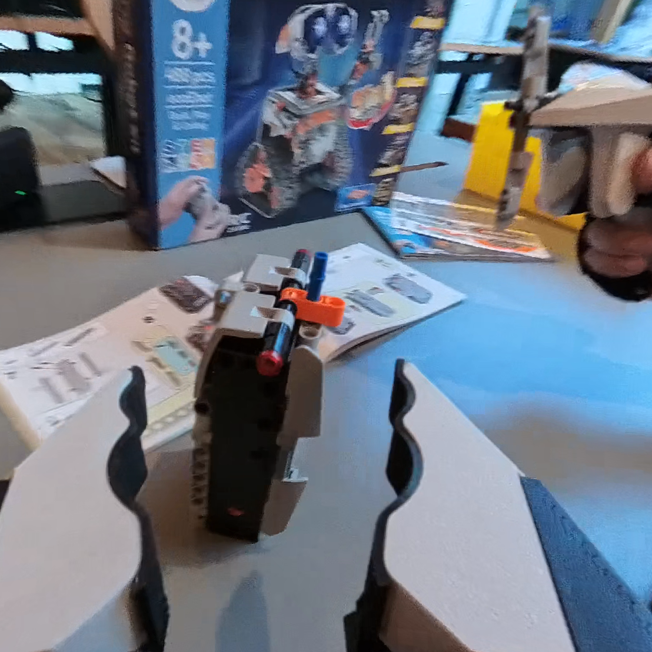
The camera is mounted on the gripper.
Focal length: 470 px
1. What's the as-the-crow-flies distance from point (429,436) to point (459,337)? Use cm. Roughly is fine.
approx. 30 cm
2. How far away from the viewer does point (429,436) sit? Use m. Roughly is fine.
approx. 0.10 m
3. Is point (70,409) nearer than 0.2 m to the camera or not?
nope
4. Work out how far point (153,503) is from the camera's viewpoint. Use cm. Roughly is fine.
approx. 21 cm
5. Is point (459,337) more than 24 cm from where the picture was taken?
yep
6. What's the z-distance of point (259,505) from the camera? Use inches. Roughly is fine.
approx. 7 in
